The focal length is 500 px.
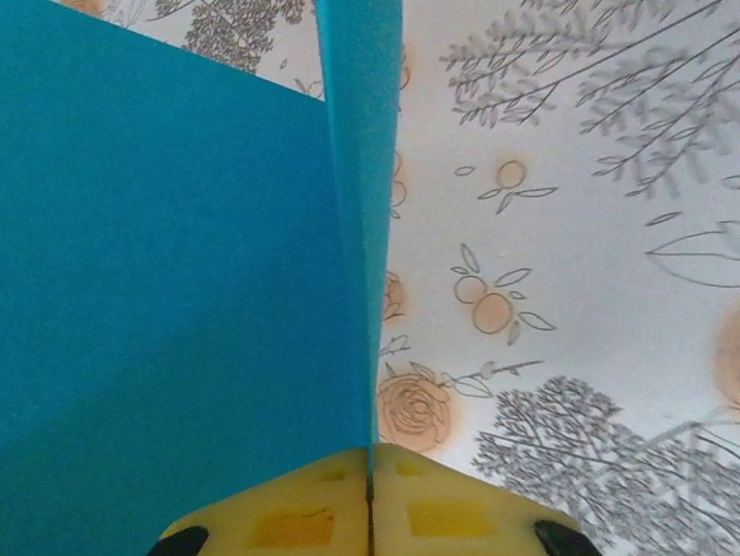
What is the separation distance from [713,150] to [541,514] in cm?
11.1

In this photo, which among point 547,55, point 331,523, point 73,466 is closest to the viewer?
point 331,523

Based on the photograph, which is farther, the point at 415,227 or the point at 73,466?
the point at 415,227

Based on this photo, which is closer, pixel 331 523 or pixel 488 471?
pixel 331 523

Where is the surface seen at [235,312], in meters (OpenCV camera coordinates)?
(-0.037, 0.009, 0.135)

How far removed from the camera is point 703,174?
0.423 ft

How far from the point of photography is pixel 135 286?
129 mm

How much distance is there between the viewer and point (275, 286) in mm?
139

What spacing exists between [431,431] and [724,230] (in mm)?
100

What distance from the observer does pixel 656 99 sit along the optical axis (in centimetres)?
13.4

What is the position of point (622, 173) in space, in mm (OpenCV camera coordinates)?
(69, -29, 137)

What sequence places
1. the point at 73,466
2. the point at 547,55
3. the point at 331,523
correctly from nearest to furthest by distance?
the point at 331,523, the point at 73,466, the point at 547,55

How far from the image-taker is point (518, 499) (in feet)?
0.227

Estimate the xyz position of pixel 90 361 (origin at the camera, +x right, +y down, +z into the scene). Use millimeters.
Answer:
(-72, 22, 126)

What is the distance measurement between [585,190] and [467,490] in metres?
0.101

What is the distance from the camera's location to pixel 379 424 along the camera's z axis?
17.0 centimetres

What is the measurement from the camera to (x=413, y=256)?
16.5cm

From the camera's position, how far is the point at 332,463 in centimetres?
8.2

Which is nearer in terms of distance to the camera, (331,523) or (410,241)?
(331,523)

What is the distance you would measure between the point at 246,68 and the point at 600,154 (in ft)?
0.454

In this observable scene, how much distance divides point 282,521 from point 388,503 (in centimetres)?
1.5

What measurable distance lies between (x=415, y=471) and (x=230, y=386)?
7.2cm

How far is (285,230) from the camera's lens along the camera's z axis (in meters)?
0.141
